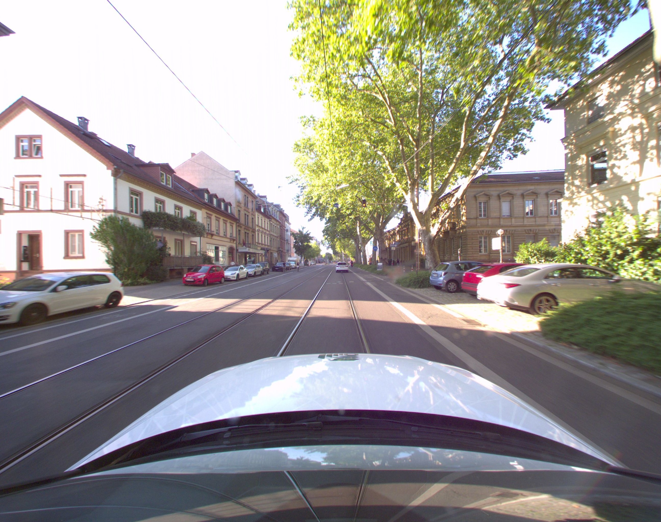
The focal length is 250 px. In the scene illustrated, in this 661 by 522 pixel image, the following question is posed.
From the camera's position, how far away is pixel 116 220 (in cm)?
1715

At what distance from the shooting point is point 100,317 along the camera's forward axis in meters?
8.03

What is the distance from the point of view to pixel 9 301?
6.99 meters

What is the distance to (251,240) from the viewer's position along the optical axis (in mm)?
47551

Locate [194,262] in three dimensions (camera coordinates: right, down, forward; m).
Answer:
(-14.12, 0.28, 24.91)

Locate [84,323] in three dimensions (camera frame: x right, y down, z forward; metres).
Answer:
(-7.15, 1.82, 7.06)

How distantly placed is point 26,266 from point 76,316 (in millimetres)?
15769

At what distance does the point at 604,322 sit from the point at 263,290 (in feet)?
41.3

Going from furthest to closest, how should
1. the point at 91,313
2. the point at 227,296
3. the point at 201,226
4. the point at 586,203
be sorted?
the point at 201,226, the point at 586,203, the point at 227,296, the point at 91,313

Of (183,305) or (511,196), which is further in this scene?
(511,196)

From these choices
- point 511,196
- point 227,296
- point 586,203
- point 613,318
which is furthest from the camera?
point 511,196

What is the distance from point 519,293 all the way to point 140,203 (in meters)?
25.0

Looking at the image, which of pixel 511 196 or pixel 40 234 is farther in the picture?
pixel 511 196

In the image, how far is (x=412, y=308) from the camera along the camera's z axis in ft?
26.3

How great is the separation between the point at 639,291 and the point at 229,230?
1544 inches

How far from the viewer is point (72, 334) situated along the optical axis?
5724mm

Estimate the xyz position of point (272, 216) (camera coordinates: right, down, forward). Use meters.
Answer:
(-15.67, -10.66, 62.17)

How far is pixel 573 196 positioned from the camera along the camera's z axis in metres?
17.0

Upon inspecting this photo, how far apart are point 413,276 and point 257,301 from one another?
9231mm

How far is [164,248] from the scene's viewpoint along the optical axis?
66.1ft

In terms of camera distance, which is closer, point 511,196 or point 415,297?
point 415,297

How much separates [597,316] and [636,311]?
50 cm

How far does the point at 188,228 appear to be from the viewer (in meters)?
23.8
